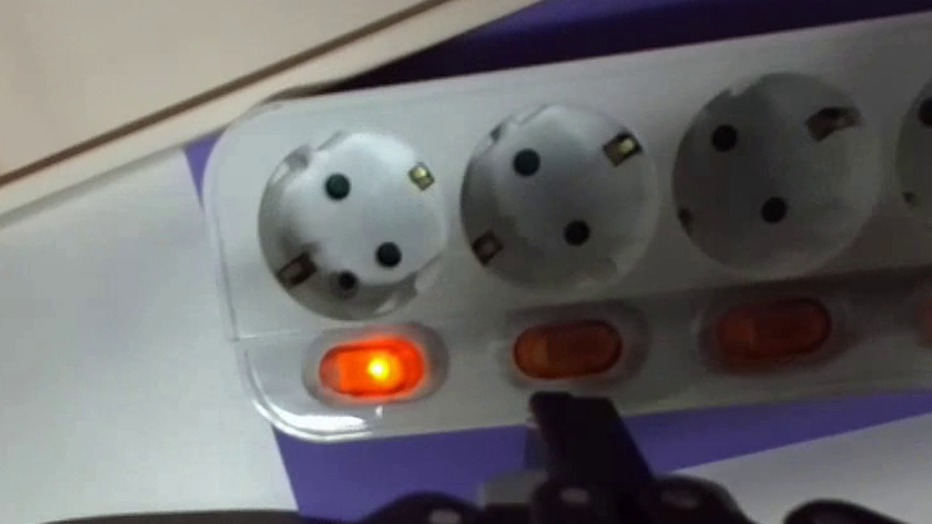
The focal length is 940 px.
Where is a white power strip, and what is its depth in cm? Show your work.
Pixel: (569, 196)
Endpoints: (705, 44), (753, 400)
Size in the image = √((753 − 705)² + (400 − 44)²) = 359 px
True size ≈ 7.2 cm
Distance = focal length × true size / size in the image = 940 × 7.2 / 359 = 18.9 cm
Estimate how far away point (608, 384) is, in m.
0.196
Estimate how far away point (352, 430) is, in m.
0.204
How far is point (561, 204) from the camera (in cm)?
20.1
